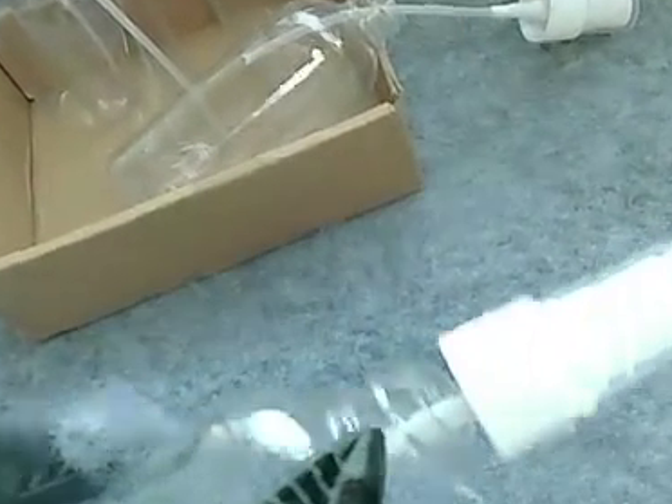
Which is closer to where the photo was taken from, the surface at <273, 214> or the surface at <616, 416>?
the surface at <616, 416>

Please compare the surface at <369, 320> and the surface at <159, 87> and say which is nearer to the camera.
the surface at <369, 320>

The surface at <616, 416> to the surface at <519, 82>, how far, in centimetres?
roughly 13.2 centimetres

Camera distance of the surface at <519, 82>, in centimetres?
roughly 29.0 centimetres

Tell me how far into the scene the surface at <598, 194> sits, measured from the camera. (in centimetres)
roughly 25.4 centimetres

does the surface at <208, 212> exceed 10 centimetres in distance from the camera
yes

